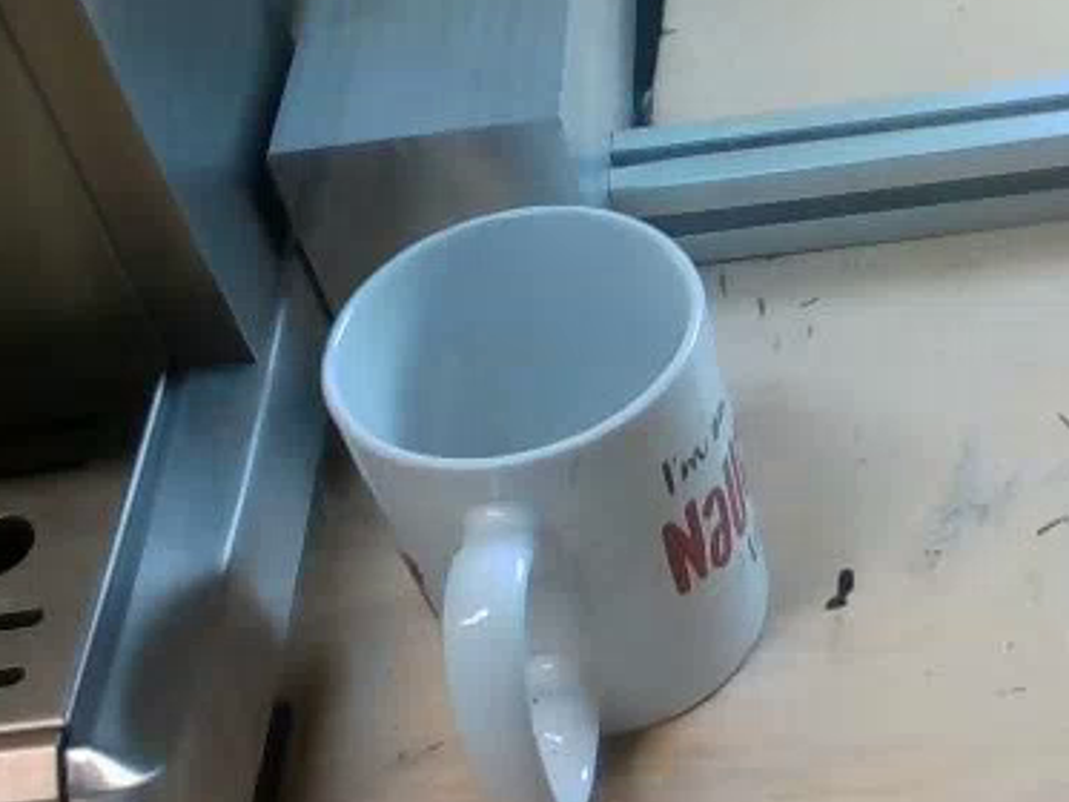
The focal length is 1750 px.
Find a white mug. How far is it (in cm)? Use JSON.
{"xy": [523, 385], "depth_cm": 42.0}
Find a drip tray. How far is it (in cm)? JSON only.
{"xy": [64, 637], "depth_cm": 37.7}
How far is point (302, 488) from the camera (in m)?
0.44
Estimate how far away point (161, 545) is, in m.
0.40
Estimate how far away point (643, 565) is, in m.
0.37
